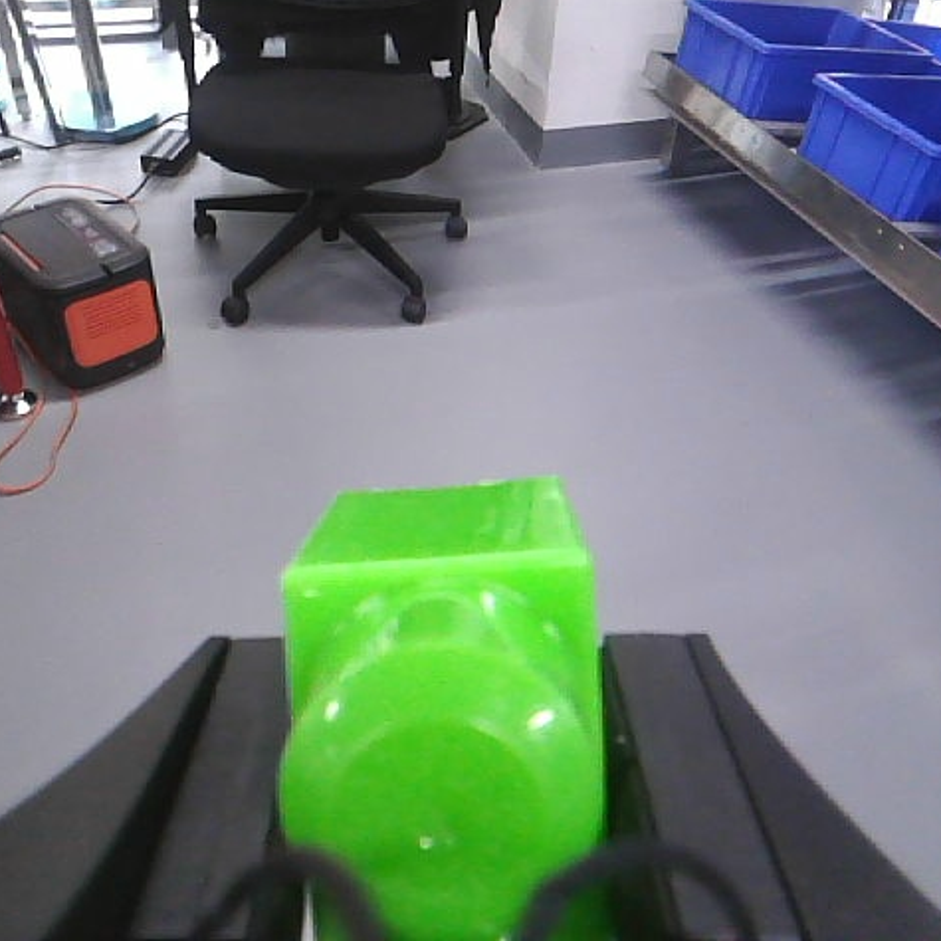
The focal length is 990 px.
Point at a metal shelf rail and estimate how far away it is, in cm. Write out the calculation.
Location: (862, 216)
Edge pixels: (863, 267), (898, 223)
Size in pixels = √((898 − 863)² + (267 − 223)²) = 56 px
True size ≈ 10.0 cm
Depth = focal length × true size / size in pixels = 990 × 10.0 / 56 = 176.8 cm
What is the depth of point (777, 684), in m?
1.429
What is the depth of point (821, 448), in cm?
184.1
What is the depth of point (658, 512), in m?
1.699
